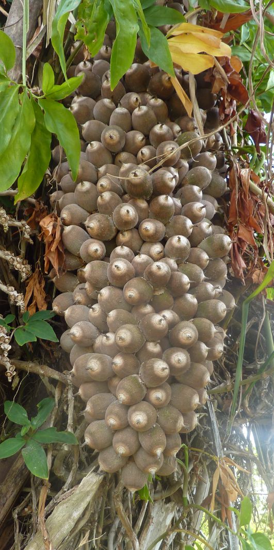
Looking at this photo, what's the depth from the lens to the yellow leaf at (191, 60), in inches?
42.9 in
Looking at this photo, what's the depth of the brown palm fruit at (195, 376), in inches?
38.8 in
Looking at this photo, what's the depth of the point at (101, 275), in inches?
40.9 in
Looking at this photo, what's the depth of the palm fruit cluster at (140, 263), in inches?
39.8 in
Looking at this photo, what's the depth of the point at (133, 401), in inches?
37.1 in
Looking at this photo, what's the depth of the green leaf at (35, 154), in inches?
43.2 in
